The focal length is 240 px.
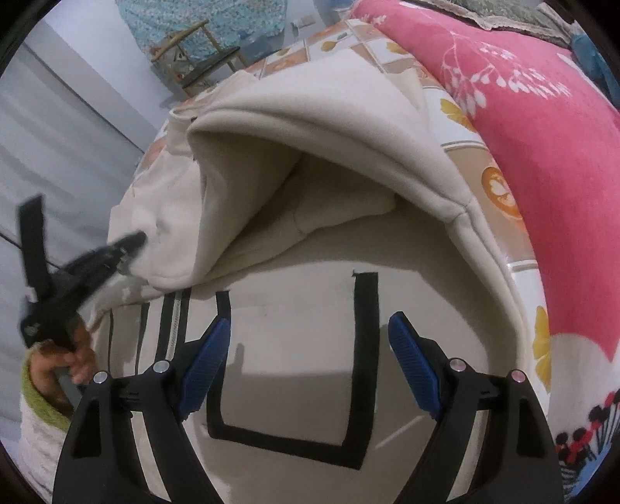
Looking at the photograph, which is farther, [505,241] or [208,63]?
[208,63]

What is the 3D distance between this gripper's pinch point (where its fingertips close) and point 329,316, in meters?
0.02

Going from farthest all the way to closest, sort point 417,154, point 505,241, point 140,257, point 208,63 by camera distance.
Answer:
1. point 208,63
2. point 140,257
3. point 505,241
4. point 417,154

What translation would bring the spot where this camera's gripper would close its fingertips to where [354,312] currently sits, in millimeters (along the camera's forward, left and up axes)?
(12, -28, 2)

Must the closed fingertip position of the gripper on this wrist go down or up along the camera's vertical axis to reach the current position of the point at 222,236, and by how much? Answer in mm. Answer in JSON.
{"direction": "up", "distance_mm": 50}

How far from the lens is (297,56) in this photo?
33.9cm

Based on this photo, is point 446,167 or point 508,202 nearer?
point 446,167

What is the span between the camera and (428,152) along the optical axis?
0.08 m

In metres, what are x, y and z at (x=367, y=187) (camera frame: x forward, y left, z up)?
(0.145, -0.039, 0.044)

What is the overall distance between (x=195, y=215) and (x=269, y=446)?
0.660 feet

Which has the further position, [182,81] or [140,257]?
[182,81]

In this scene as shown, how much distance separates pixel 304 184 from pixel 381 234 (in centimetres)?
6.5

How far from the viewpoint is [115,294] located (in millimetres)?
242

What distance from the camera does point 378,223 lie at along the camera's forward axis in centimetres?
15.4

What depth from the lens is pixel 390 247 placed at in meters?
0.14

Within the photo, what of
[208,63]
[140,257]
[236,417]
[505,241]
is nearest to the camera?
[505,241]

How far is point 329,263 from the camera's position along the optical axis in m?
0.16

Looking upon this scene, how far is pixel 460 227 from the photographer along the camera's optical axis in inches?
3.63

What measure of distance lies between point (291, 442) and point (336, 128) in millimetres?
175

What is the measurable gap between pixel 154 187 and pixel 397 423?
16.71 inches

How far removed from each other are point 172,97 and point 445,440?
90.42 inches

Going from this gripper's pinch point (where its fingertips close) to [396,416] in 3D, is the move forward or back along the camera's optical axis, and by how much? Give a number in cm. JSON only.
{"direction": "back", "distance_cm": 2.2}

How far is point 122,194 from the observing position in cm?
119.6

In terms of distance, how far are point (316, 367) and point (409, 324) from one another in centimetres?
6.8

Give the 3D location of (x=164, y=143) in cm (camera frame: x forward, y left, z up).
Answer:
(40.4, 30.3, 24.1)

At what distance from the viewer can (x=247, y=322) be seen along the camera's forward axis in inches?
6.58

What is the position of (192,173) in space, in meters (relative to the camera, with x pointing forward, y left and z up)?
(0.225, 0.122, 0.090)
